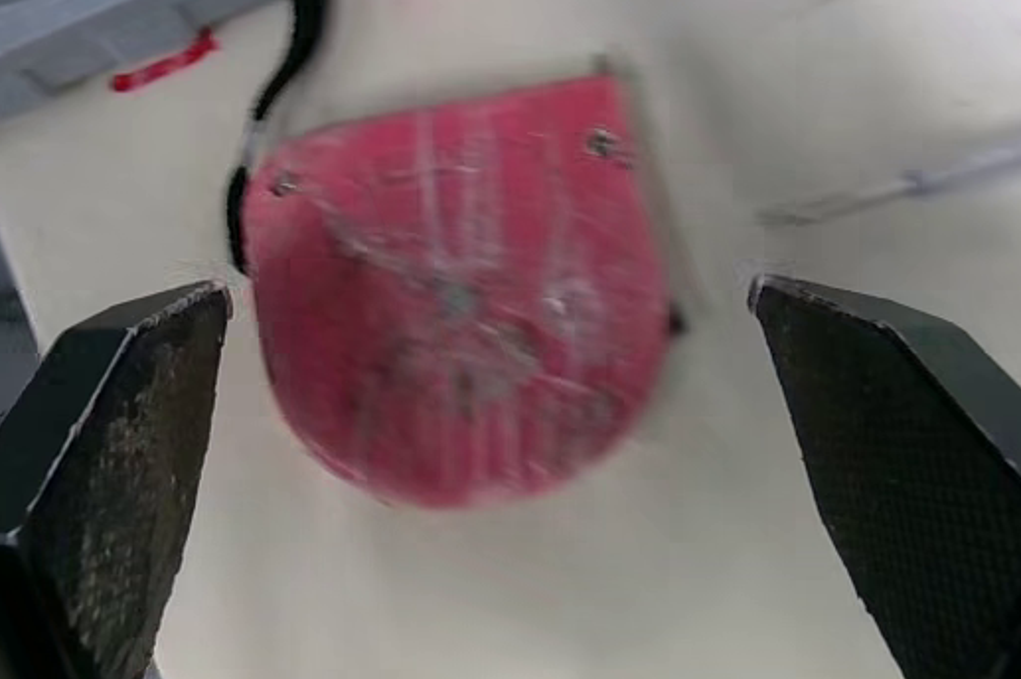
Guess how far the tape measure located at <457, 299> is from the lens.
107 mm

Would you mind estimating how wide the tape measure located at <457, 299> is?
58 mm

